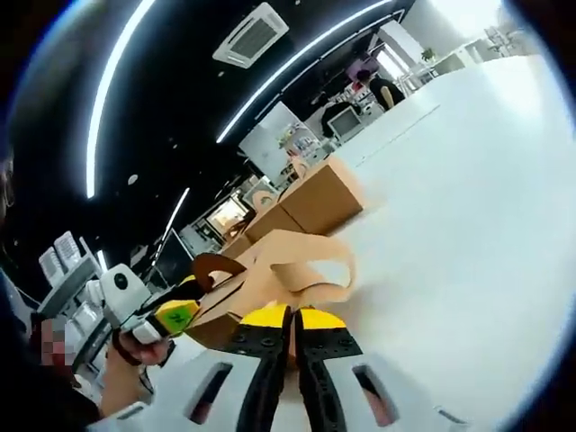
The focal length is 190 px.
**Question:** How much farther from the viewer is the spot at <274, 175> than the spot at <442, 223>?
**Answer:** 192.3 inches

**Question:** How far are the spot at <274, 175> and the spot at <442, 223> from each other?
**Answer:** 198.6 inches

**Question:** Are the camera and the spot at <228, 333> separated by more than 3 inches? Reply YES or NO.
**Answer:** YES

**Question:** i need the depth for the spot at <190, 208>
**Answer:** 194.0 inches

